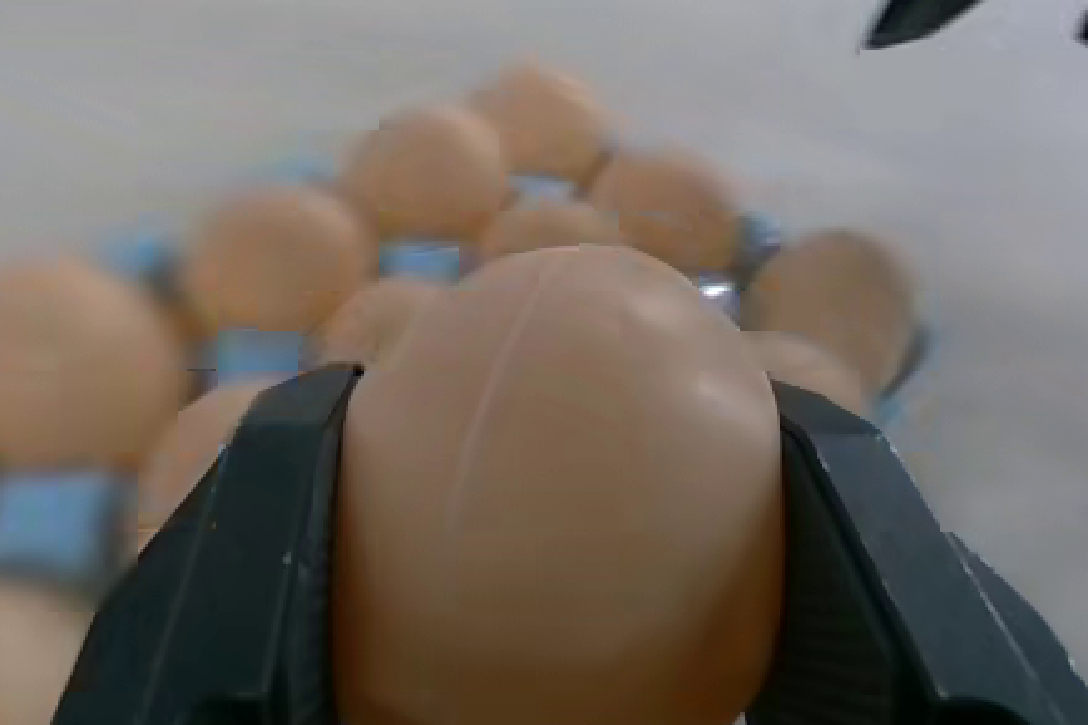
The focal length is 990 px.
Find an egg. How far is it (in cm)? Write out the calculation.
Location: (555, 605)
Endpoints: (337, 539), (780, 539)
Apparent size = 780 - 337 = 443 px
True size ≈ 3.4 cm
Distance = focal length · true size / apparent size = 990 · 3.4 / 443 = 7.6 cm
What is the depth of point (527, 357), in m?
0.08
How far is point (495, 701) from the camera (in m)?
0.07
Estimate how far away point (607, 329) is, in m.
0.08
